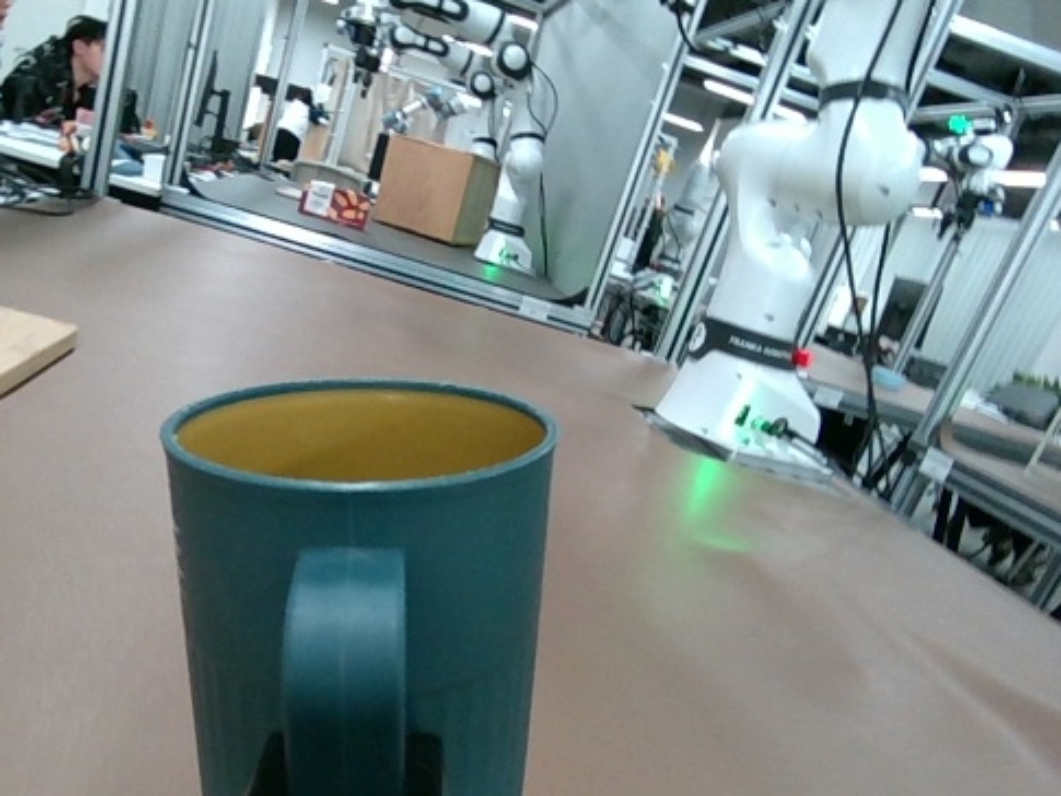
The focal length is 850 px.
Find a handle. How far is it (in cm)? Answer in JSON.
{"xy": [342, 650], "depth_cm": 12.0}
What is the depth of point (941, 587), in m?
0.764
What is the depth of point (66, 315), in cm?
77.3
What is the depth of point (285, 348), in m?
0.902
